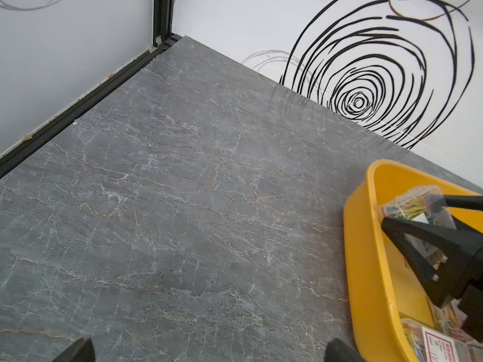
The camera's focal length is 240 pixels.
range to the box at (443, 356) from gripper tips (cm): 28.5
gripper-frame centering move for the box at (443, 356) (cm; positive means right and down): 23.2, 14.1
